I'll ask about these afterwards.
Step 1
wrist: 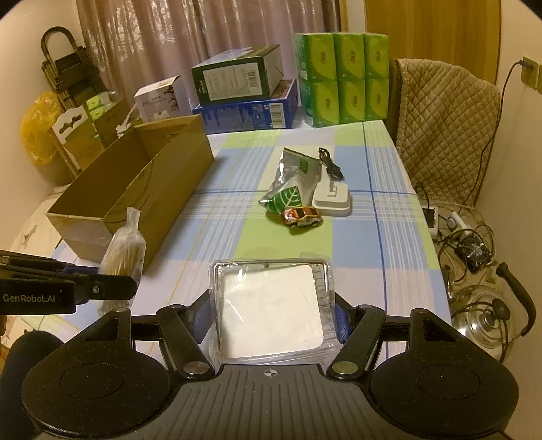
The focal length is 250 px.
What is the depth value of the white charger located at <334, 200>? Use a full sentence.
The white charger located at <334, 200> is at a depth of 40.5 centimetres.
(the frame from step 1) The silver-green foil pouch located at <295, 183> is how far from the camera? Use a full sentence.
The silver-green foil pouch located at <295, 183> is at a depth of 42.7 centimetres.
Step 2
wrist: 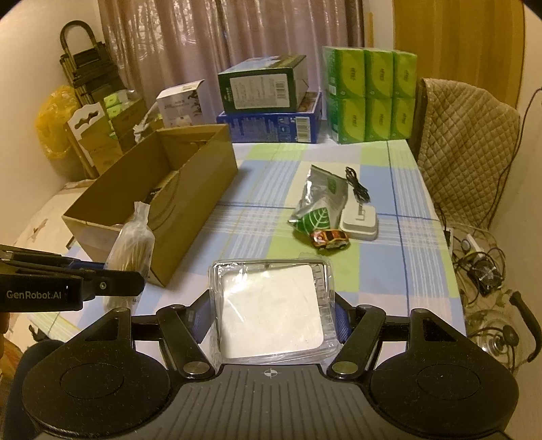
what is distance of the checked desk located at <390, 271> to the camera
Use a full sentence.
In camera coordinates, the checked desk located at <390, 271> has a depth of 35.7 centimetres.
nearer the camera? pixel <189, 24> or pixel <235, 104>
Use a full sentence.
Looking at pixel <189, 24> and pixel <235, 104>, what sits nearer the lens is pixel <235, 104>.
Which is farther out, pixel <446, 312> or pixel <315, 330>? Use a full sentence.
Of pixel <446, 312> and pixel <315, 330>, the camera is farther from pixel <446, 312>.
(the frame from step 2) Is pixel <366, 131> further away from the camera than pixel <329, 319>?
Yes.
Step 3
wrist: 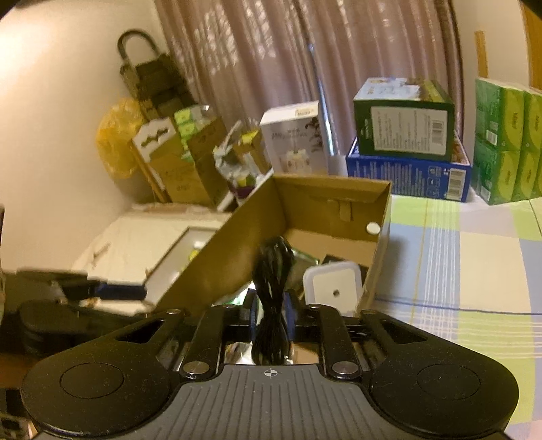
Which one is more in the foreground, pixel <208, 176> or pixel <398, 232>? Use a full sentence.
Looking at pixel <208, 176> and pixel <398, 232>, what sits nearer the lens is pixel <398, 232>.
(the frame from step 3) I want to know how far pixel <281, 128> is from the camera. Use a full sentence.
From where the picture was taken, pixel <281, 128> is about 53.5 centimetres away.
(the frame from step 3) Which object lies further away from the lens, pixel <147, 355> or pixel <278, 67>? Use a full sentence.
Measured from the camera, the farther of pixel <147, 355> and pixel <278, 67> is pixel <278, 67>.
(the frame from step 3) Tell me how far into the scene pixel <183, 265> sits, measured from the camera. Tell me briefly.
The range from the camera to pixel <183, 265> is 92.0 centimetres.
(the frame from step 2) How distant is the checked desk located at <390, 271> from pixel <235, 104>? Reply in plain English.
Straight-line distance, pixel <235, 104> to the checked desk located at <390, 271>: 56.2 centimetres.
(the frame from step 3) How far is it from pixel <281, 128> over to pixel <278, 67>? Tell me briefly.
distance from pixel <281, 128> to pixel <278, 67> is roughly 112.4 centimetres
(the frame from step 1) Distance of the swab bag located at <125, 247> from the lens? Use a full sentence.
The z-distance from the camera to the swab bag located at <125, 247> is 17.3 centimetres.
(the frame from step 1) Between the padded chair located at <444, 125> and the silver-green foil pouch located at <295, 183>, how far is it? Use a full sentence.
Taking depth into account, the silver-green foil pouch located at <295, 183> and the padded chair located at <444, 125> are 62.9 centimetres apart.
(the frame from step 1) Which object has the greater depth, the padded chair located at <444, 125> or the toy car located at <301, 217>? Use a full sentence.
Depth comparison of the padded chair located at <444, 125> and the toy car located at <301, 217>: the farther is the padded chair.
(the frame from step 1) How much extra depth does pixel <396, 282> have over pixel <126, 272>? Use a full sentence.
Subtracting the depth of pixel <126, 272> from that of pixel <396, 282> gives 14.4 centimetres.
